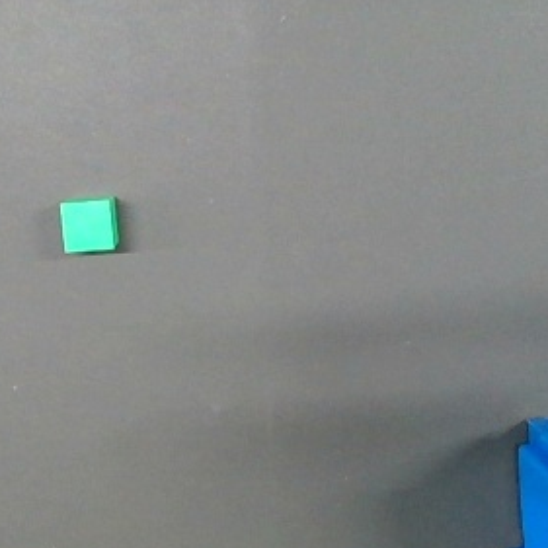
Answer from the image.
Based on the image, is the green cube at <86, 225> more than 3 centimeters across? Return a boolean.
true
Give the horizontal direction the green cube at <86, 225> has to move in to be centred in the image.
right
